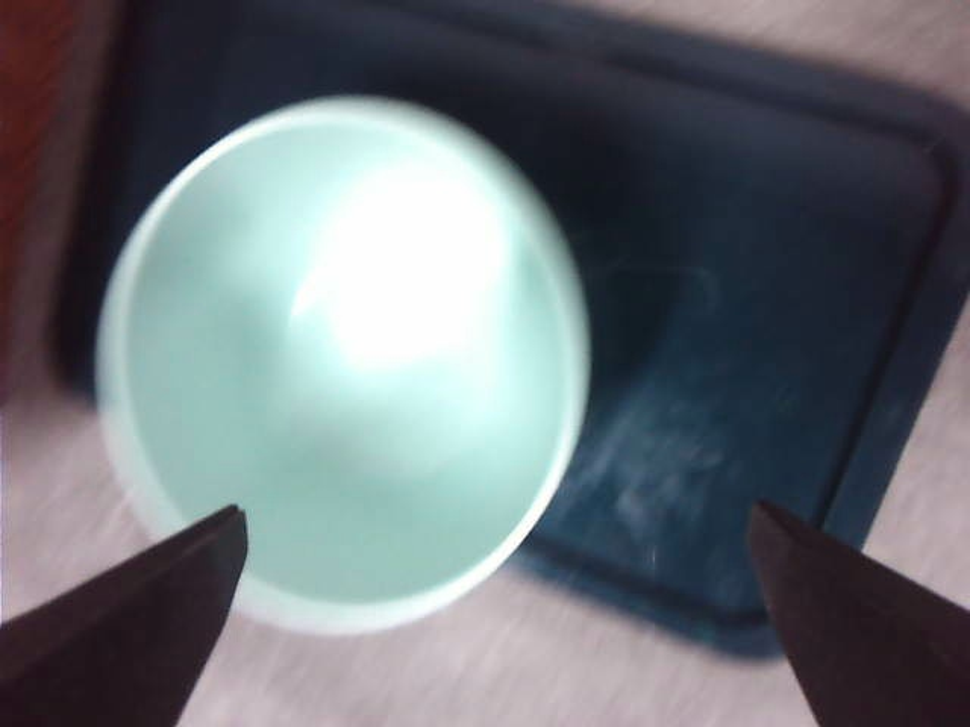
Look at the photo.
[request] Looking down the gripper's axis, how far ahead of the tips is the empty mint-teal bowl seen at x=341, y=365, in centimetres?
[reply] approx. 10.0 centimetres
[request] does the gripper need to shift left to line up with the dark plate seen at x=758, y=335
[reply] no
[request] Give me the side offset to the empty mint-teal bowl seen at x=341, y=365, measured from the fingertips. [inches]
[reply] left 2.0 inches
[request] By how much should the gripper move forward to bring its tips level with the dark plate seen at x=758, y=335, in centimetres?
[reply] approx. 7.9 centimetres
